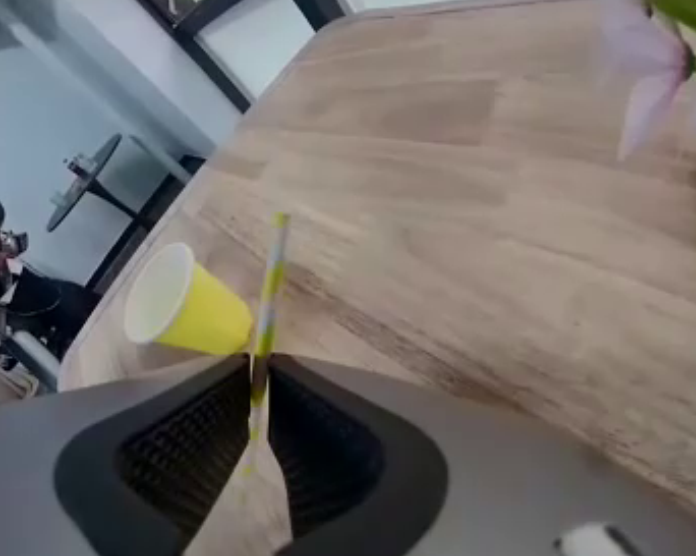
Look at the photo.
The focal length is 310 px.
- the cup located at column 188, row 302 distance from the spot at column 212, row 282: 3 cm.
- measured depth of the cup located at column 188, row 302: 17 cm.
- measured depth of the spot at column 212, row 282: 20 cm.
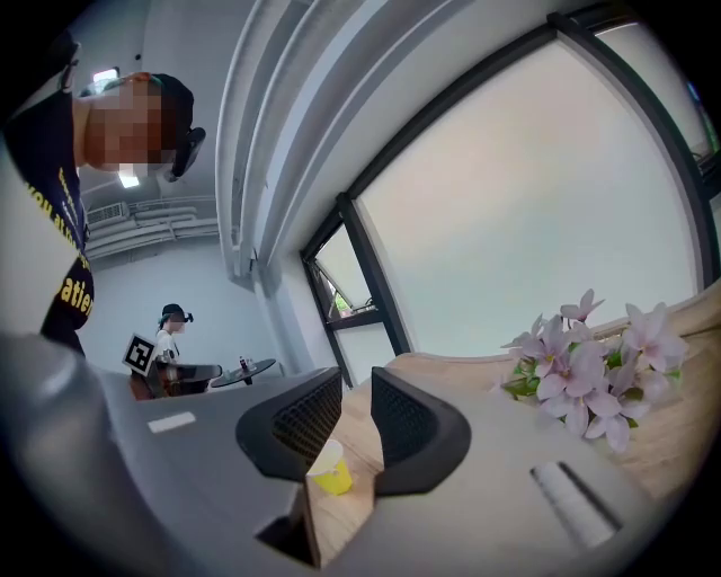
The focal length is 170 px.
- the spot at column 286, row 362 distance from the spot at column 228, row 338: 90 cm.
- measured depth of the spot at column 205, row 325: 183 cm.
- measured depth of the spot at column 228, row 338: 197 cm.
